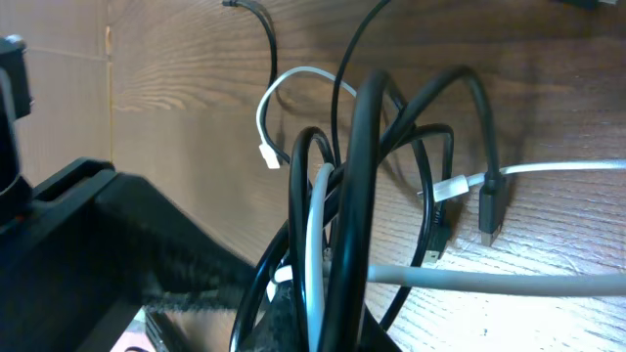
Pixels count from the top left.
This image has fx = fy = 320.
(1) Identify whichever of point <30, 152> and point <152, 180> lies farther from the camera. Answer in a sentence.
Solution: Point <30, 152> lies farther out.
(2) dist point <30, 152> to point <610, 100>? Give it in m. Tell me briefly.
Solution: Roughly 0.992 metres.
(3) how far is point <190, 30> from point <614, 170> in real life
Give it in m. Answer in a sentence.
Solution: I get 0.476 metres.
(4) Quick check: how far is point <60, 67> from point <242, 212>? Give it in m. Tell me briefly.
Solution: Around 0.720 metres, point to point.
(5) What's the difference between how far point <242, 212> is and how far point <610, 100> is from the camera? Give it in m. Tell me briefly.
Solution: 0.228 metres behind.
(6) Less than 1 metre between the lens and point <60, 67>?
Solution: yes
